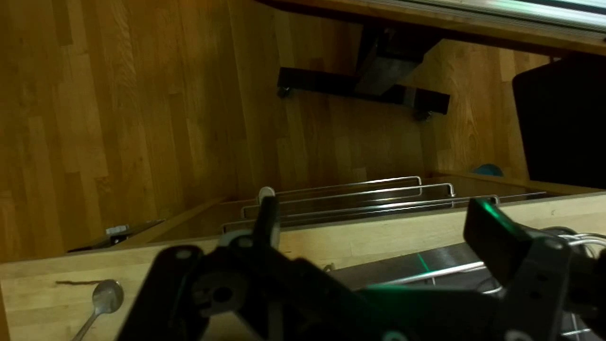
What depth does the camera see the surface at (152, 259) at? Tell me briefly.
The depth of the surface at (152, 259) is 1.6 feet.

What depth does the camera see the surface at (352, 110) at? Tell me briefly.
The depth of the surface at (352, 110) is 4.5 feet.

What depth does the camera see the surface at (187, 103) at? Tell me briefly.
The depth of the surface at (187, 103) is 4.5 feet.

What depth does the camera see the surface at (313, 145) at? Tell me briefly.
The depth of the surface at (313, 145) is 4.5 feet.

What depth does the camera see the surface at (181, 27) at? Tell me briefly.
The depth of the surface at (181, 27) is 4.5 feet.

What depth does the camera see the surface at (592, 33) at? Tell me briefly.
The depth of the surface at (592, 33) is 1.7 feet.

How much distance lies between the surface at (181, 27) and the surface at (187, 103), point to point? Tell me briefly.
The surface at (187, 103) lies at a distance from the surface at (181, 27) of about 1.0 feet.

